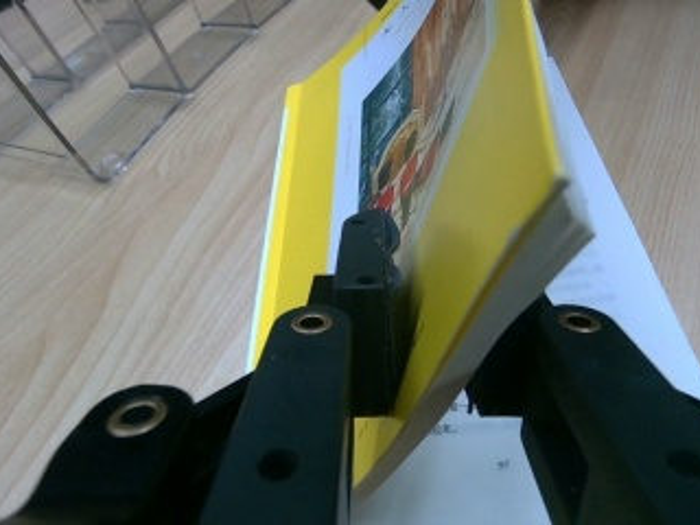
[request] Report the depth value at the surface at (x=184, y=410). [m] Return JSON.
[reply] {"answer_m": 0.064}
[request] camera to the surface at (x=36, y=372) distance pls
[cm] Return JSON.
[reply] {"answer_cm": 20.0}
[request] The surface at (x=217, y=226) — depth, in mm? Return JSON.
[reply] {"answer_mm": 231}
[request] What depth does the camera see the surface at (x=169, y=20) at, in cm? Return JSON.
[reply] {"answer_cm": 38.2}
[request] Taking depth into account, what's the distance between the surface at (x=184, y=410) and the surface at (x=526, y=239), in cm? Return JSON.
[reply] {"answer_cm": 4.9}
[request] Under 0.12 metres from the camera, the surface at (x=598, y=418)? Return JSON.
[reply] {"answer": true}
